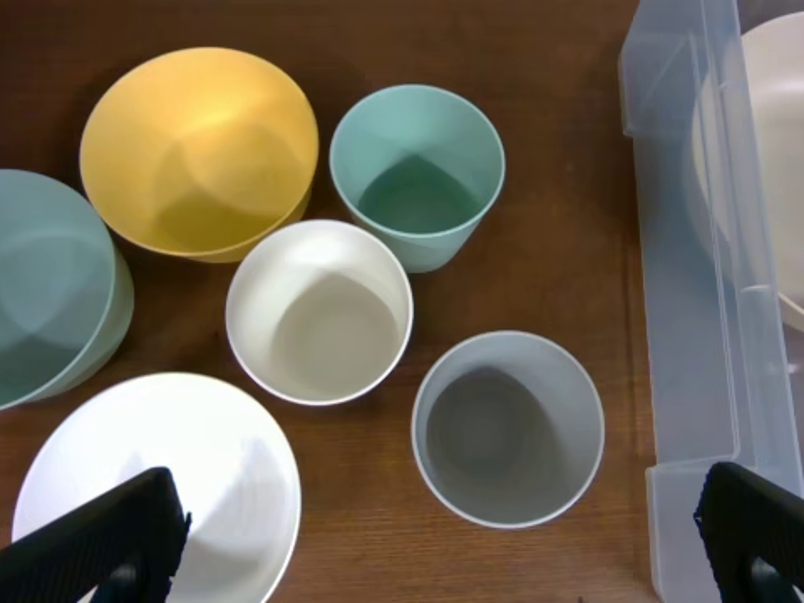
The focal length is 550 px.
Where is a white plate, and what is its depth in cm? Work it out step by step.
Location: (171, 419)
Endpoints: (52, 434), (296, 531)
Size in the image = √((296 - 52)² + (531 - 434)²) = 263 px
True size ≈ 11.6 cm
Distance = focal length · true size / size in the image = 550 · 11.6 / 263 = 24.3 cm
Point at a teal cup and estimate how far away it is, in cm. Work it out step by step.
Location: (19, 273)
Endpoints: (21, 171), (21, 402)
Size in the image = 402 - 171 = 231 px
True size ≈ 11.7 cm
Distance = focal length · true size / size in the image = 550 · 11.7 / 231 = 27.9 cm
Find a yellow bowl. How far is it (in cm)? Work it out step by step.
Location: (201, 133)
Endpoints: (178, 256), (219, 49)
Size in the image = √((219 - 178)² + (256 - 49)²) = 211 px
True size ≈ 11.5 cm
Distance = focal length · true size / size in the image = 550 · 11.5 / 211 = 30.0 cm
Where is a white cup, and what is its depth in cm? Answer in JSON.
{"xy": [320, 293], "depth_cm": 29.4}
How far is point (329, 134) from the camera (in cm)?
33.8
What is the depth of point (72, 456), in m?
0.245
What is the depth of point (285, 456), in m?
0.247
